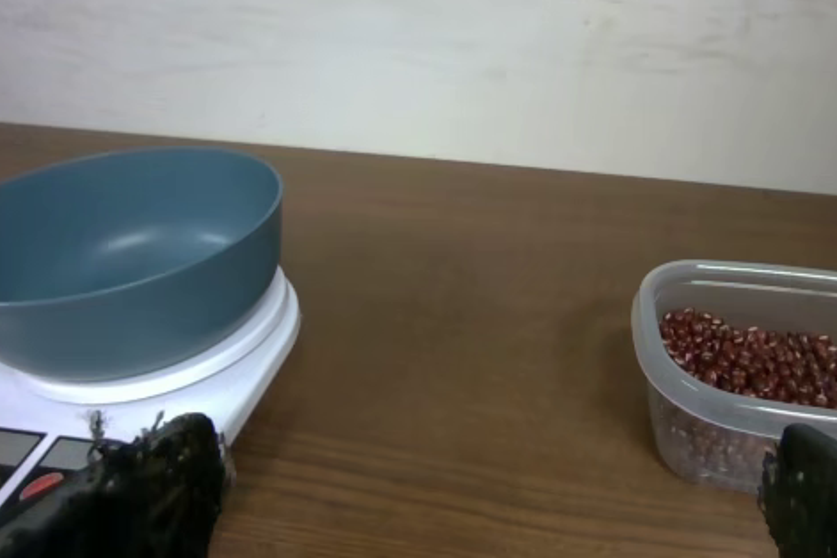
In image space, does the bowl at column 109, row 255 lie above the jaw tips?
Yes

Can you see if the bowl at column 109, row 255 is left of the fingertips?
Yes

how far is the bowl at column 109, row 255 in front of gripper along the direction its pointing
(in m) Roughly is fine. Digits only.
0.25

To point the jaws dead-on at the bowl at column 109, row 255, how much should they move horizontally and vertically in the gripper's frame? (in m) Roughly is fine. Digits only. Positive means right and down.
(-0.25, 0.09)

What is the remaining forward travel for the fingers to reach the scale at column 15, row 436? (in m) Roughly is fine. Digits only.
0.13

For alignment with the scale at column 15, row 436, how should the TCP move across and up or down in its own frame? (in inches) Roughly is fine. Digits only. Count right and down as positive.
(-9, 5)

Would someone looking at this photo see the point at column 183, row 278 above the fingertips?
Yes

